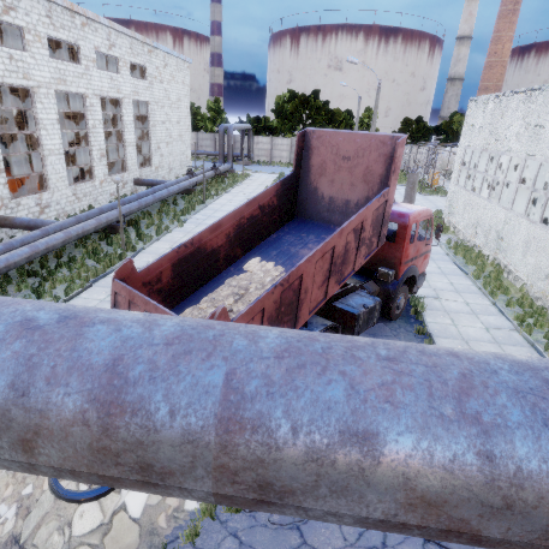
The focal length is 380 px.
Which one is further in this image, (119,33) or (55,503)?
(119,33)

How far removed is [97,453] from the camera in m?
1.07

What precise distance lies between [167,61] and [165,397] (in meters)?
39.9

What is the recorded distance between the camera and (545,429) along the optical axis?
98cm

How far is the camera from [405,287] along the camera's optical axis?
12.7m

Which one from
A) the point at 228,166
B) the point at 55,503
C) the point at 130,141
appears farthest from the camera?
the point at 228,166

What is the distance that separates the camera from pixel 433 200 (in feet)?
118

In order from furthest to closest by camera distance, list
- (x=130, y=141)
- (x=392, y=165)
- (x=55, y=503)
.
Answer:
(x=130, y=141), (x=392, y=165), (x=55, y=503)

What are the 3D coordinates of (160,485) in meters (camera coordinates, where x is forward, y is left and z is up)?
(1.10, 0.33, -0.61)

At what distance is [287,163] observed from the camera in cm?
5602

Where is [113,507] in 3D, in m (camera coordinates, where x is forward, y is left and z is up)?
(5.76, 2.45, -3.55)

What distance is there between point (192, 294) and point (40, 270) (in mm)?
9269

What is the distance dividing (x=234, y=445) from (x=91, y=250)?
17.4 metres

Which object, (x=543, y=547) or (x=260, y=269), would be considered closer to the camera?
(x=543, y=547)

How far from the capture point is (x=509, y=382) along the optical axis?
107 centimetres

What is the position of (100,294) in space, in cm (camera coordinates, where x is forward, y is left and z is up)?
(1359, 619, -73)

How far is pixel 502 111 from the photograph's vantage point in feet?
64.9

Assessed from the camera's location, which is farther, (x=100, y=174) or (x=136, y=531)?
(x=100, y=174)

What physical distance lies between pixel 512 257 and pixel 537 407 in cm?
1900

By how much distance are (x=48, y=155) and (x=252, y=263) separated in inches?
662

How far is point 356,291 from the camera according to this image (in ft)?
37.4

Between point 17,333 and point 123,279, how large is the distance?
7.28 m

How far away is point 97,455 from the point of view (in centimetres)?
108
